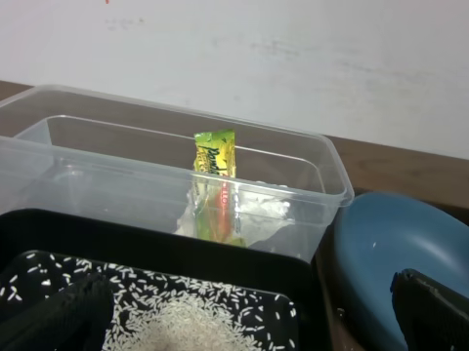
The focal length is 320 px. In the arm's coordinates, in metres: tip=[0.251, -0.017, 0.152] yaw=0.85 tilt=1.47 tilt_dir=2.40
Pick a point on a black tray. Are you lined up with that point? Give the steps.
Black tray: at (27, 229)
Going straight down, the gripper lands: below the picture
Error right in the picture ≈ -0.161 m
Error up in the picture ≈ 0.136 m
Picture right, in the arm's axes = (cos(yaw), sin(yaw)) = (cos(0.85), sin(0.85)) = (0.660, 0.751)
Picture up, in the arm's axes = (-sin(yaw), cos(yaw)) = (-0.751, 0.660)
Move = error right · picture right + error up · picture up = -0.161 · (0.660, 0.751) + 0.136 · (-0.751, 0.660) = (-0.208, -0.031) m
Target = tip + move = (0.251, -0.017) + (-0.208, -0.031) = (0.043, -0.048) m
Length of the move = √((-0.208)² + (-0.031)²) = 0.210 m
Lined up (within 0.02 m)? 0.210 ≥ 0.02, so no
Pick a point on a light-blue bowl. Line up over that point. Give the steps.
Light-blue bowl: at (397, 235)
Going straight down, the gripper lands: below the picture
Error right in the picture ≈ 0.204 m
Error up in the picture ≈ 0.214 m
Picture right, in the arm's axes = (cos(yaw), sin(yaw)) = (cos(0.85), sin(0.85)) = (0.660, 0.751)
Picture up, in the arm's axes = (-sin(yaw), cos(yaw)) = (-0.751, 0.660)
Move = error right · picture right + error up · picture up = 0.204 · (0.660, 0.751) + 0.214 · (-0.751, 0.660) = (-0.026, 0.294) m
Target = tip + move = (0.251, -0.017) + (-0.026, 0.294) = (0.225, 0.277) m
Length of the move = √((-0.026)² + 0.294²) = 0.295 m
Lined up before moving (within 0.02 m)? 0.295 ≥ 0.02, so no
